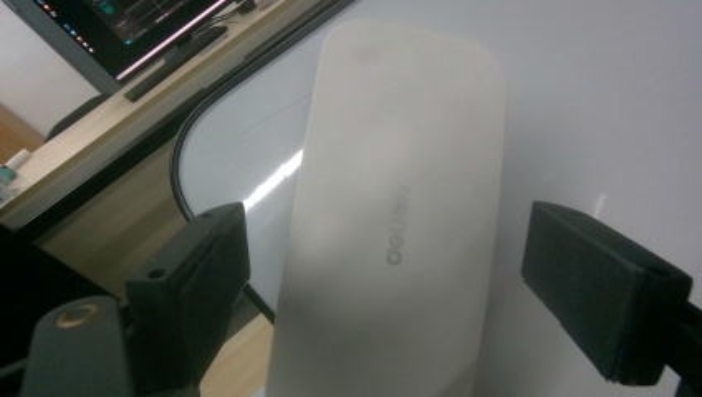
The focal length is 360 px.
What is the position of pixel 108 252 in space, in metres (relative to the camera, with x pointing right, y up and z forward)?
(-0.849, -0.187, 1.246)

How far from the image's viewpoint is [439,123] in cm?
12.4

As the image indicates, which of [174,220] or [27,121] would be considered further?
[27,121]

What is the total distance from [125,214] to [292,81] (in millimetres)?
1317

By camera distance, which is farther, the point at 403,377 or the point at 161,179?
the point at 161,179

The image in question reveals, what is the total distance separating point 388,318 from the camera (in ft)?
0.300

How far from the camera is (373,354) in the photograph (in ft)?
0.294

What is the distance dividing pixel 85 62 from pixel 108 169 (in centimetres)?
76.7

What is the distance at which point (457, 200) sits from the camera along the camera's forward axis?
117mm

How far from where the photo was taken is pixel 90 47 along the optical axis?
1.283 metres

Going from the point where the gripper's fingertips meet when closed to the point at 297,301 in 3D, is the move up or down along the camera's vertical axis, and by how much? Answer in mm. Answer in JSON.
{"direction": "down", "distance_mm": 19}

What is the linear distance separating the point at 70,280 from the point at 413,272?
3.724ft

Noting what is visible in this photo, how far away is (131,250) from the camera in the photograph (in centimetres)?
128.6

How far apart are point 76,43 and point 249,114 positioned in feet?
5.095

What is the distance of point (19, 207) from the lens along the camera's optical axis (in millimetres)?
1029

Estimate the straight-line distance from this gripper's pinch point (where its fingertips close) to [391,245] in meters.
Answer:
0.019

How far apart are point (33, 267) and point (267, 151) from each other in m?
1.061

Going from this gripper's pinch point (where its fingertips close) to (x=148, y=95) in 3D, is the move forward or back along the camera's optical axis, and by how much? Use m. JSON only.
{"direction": "forward", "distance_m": 1.068}

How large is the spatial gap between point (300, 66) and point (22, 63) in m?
4.023

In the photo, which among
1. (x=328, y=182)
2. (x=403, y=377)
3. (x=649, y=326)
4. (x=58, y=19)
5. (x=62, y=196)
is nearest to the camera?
(x=649, y=326)

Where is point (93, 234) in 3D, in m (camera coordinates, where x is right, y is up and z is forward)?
(-0.864, -0.118, 1.194)

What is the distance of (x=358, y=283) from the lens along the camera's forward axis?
0.093 meters

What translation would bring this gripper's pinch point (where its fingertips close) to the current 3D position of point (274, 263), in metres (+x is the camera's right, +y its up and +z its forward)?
(-0.037, -0.016, 0.014)

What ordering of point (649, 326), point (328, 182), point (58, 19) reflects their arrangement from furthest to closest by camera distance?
point (58, 19) > point (328, 182) > point (649, 326)

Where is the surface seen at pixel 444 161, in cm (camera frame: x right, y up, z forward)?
(3.1, 1.3, 12.0)

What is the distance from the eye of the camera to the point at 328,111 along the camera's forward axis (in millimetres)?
122

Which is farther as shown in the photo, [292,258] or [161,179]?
[161,179]
